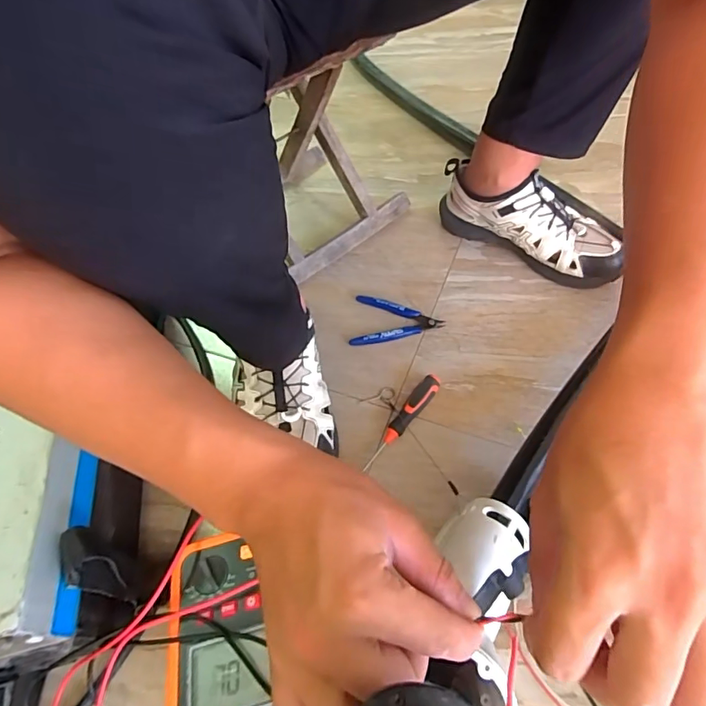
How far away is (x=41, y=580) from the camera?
37.0 centimetres

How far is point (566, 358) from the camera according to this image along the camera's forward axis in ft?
1.831

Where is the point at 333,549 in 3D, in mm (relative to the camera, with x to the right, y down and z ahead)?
(-7, 84, 211)

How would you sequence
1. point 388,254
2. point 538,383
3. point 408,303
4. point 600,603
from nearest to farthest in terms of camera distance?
point 600,603 < point 538,383 < point 408,303 < point 388,254

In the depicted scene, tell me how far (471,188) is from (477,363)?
0.235 metres

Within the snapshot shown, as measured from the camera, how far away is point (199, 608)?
16.61 inches

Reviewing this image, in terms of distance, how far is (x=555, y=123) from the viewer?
0.506 metres

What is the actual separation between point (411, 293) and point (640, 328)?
0.466m

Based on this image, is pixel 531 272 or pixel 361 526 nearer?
pixel 361 526

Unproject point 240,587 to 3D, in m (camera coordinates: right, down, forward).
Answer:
(-0.092, 0.198, 0.427)

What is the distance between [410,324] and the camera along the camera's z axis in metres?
0.619

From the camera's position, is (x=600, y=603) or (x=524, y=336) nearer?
(x=600, y=603)

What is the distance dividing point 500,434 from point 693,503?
13.92 inches

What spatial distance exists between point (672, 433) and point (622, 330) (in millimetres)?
48

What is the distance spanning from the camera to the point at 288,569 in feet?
0.718

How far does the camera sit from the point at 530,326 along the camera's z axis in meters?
0.593

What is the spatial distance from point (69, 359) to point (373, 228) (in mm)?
536

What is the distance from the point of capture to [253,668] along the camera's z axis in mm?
394

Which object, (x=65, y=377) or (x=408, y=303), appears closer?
(x=65, y=377)

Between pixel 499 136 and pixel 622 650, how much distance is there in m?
0.523

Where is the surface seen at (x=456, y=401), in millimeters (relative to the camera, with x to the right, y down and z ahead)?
(126, 57, 553)

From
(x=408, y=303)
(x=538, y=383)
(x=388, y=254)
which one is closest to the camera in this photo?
(x=538, y=383)

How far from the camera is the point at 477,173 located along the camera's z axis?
58.8 cm
